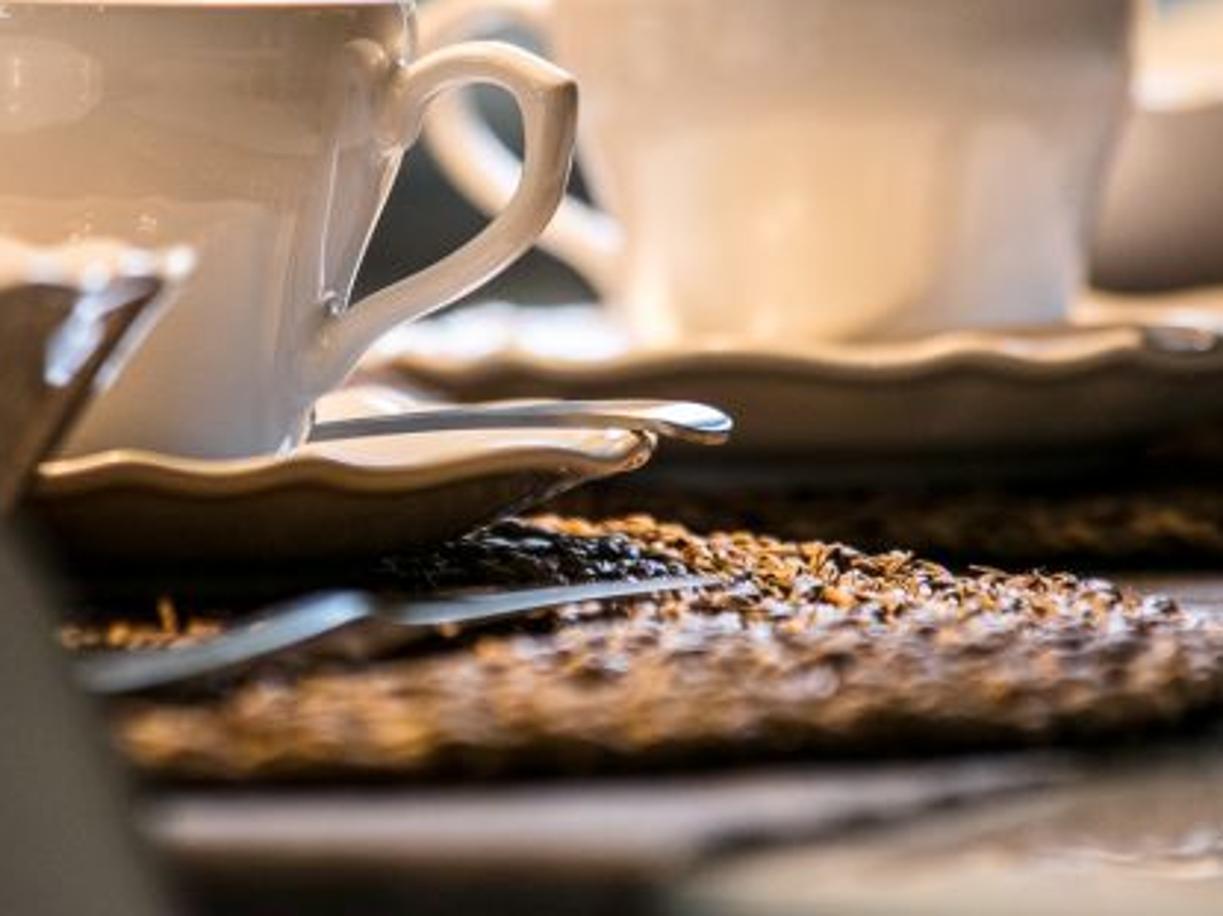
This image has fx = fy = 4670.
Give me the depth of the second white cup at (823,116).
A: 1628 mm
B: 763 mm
B: 763 mm
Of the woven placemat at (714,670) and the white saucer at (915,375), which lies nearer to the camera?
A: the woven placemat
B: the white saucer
A: the woven placemat
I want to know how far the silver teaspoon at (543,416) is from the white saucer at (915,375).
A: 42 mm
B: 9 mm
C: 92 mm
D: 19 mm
C: 92 mm
